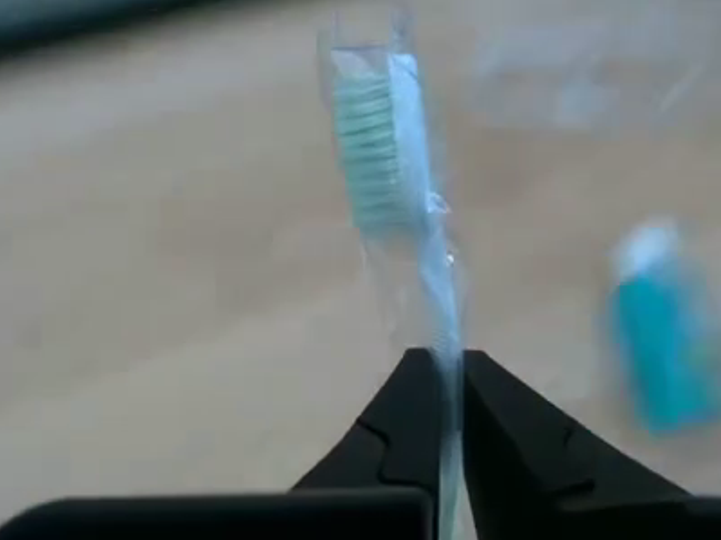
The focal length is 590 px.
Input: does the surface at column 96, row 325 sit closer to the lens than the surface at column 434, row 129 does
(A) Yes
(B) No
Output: (A)
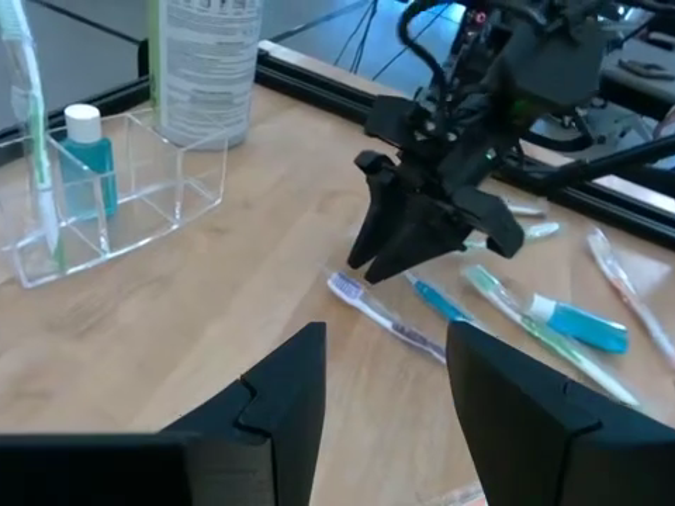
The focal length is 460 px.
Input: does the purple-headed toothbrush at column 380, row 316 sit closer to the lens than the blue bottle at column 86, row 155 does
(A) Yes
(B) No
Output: (B)
